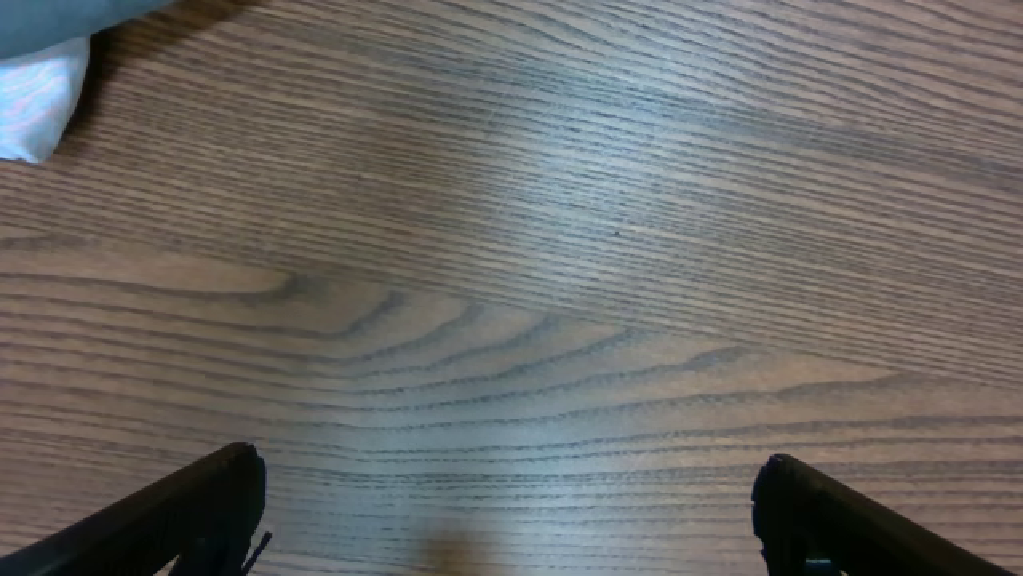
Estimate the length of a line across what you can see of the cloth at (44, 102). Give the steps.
True size ≈ 3.3 cm
Edge pixels: (44, 50), (44, 159)
Size in the image = 159 − 50 = 109 px
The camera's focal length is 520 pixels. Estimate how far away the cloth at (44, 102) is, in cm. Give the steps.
Distance from the camera = focal length × true size ÷ size in the image = 520 × 3.3 ÷ 109 = 15.7 cm
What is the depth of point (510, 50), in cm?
18.7
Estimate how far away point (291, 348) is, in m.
0.20
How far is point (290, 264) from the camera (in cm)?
19.7
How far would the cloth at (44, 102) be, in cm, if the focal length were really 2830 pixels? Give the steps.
Distance from the camera = focal length × true size ÷ size in the image = 2830 × 3.3 ÷ 109 = 85.7 cm
